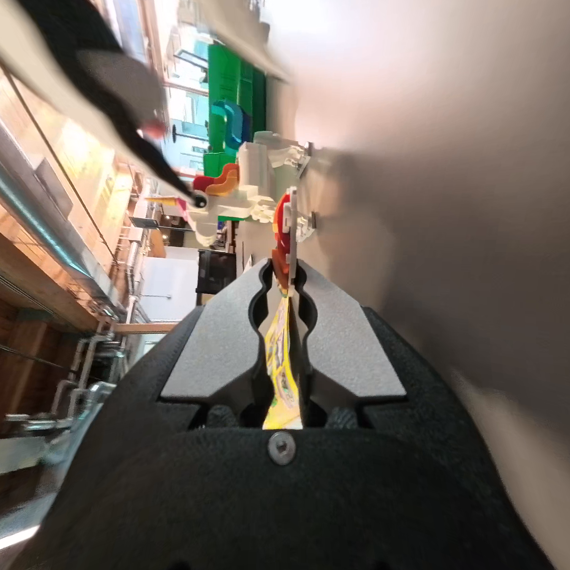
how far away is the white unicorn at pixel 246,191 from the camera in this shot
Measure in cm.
Roughly 20 cm

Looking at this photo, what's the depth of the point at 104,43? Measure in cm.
Roughly 12 cm

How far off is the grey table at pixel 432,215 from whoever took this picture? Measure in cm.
Roughly 9 cm

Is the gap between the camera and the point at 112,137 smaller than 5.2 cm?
No

